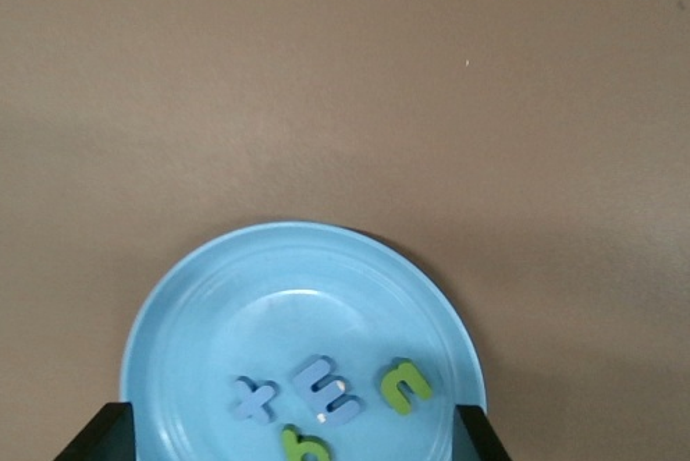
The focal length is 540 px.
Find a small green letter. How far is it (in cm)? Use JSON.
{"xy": [309, 457], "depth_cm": 30.9}
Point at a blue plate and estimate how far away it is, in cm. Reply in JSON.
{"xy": [269, 460], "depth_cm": 31.4}
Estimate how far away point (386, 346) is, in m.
0.300
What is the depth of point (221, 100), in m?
0.311
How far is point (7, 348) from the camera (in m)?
0.340
